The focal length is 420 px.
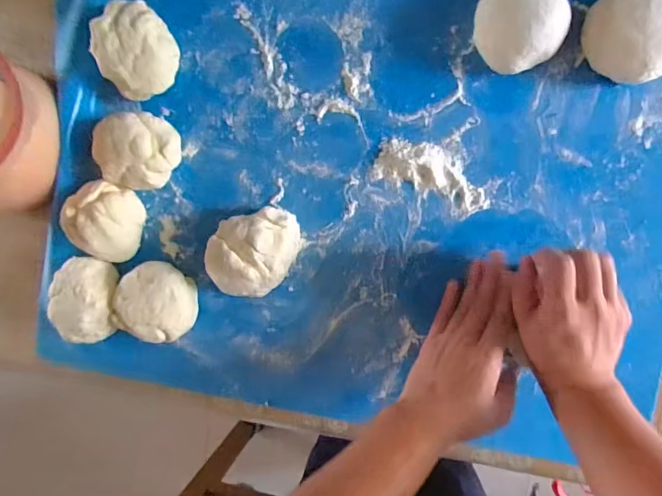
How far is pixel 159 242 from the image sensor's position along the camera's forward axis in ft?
1.58

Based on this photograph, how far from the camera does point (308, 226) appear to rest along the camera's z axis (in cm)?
45.1

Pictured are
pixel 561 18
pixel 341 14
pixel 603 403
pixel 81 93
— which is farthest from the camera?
pixel 81 93

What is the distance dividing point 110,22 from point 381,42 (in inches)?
10.51

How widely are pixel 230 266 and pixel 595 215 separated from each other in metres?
0.36

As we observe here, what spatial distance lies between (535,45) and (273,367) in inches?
16.30

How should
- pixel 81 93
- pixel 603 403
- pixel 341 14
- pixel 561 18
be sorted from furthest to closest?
1. pixel 81 93
2. pixel 341 14
3. pixel 561 18
4. pixel 603 403

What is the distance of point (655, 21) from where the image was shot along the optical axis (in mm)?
329

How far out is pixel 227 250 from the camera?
0.42 meters

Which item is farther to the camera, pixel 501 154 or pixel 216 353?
pixel 216 353

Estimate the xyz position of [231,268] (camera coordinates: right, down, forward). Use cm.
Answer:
(-9.8, 2.0, 41.8)

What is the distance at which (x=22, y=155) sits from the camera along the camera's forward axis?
42.9 cm

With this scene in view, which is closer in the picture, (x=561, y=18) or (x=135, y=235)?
(x=561, y=18)

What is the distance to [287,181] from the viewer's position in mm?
448

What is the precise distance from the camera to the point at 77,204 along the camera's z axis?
44.9 cm

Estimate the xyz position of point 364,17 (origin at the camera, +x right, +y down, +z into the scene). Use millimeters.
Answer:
(34, -232, 415)

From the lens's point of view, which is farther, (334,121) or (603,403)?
(334,121)

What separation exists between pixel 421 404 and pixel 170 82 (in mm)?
412

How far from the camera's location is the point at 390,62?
41.5 centimetres

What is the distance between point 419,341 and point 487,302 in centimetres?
8.9

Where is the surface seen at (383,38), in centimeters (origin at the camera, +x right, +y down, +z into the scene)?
(5.3, -21.0, 41.4)

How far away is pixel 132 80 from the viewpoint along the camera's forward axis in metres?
0.43
